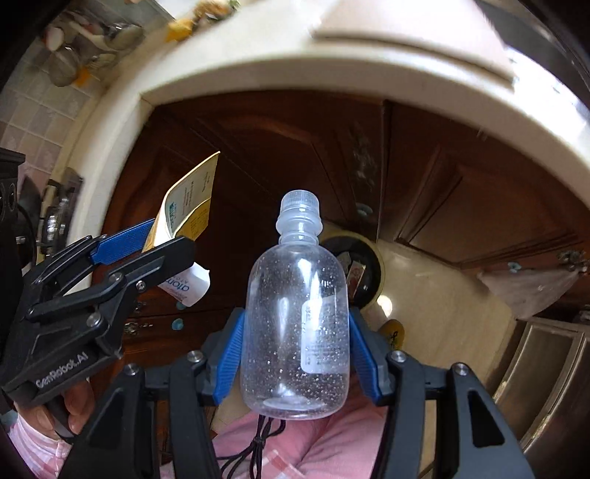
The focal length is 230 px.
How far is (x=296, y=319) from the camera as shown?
0.098 metres

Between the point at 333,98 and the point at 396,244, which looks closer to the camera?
the point at 333,98

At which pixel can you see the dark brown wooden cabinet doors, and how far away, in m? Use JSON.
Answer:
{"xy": [461, 191], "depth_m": 0.218}

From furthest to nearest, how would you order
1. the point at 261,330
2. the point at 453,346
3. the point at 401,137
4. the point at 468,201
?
the point at 453,346 > the point at 468,201 > the point at 401,137 > the point at 261,330

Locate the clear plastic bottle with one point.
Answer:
(295, 324)

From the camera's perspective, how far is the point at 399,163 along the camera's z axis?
0.232 meters

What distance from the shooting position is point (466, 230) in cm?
32.2

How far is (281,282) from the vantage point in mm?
107

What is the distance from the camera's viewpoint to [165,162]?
0.346 metres

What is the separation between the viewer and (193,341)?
0.614 metres

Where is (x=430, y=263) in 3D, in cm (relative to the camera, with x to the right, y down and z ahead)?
(48.5, 3.8, 71.0)

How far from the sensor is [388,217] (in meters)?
0.464

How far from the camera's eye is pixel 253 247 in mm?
773

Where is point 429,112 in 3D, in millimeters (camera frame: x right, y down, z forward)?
(101, -106, 125)

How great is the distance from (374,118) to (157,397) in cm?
23.4

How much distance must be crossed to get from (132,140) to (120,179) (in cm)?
6.7

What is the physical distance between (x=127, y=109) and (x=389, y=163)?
0.396m

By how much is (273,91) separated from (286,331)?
203mm
